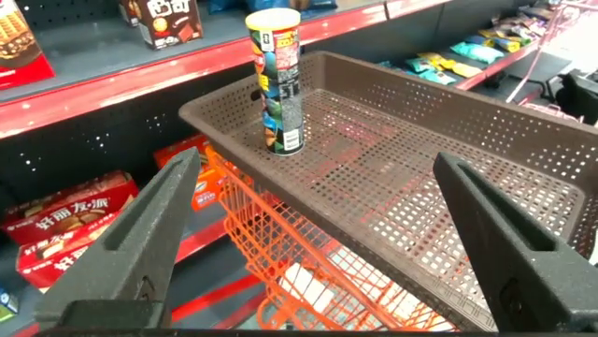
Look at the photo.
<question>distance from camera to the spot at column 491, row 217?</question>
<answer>The camera sees the spot at column 491, row 217 at a depth of 8.8 cm.</answer>
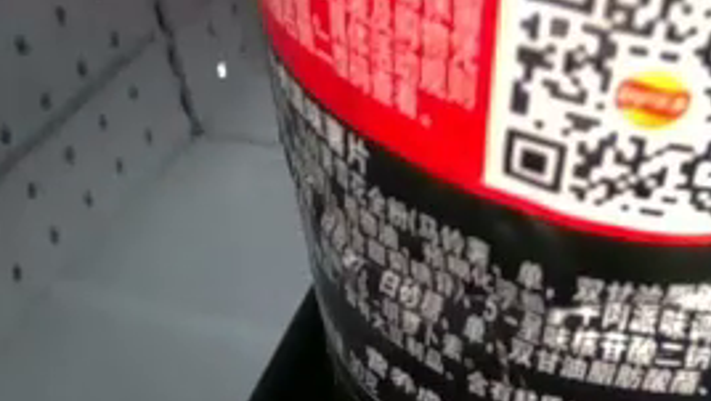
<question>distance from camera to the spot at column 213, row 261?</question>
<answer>The camera sees the spot at column 213, row 261 at a depth of 37.7 cm.</answer>
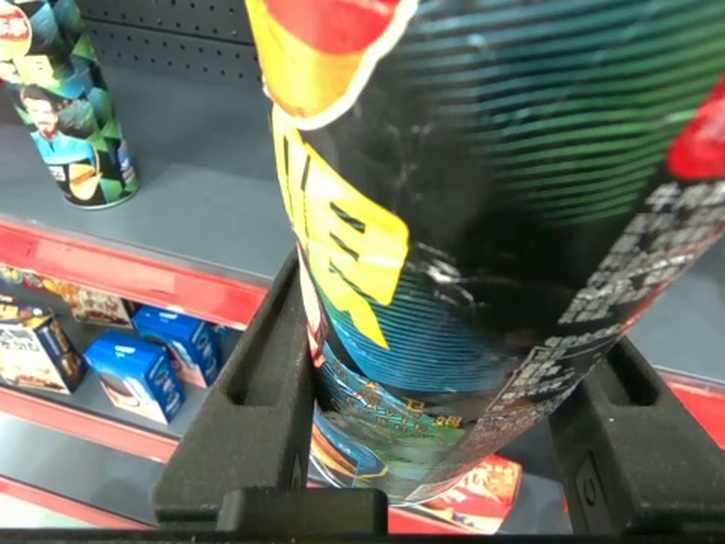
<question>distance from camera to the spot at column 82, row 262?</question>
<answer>The camera sees the spot at column 82, row 262 at a depth of 45.5 cm.</answer>
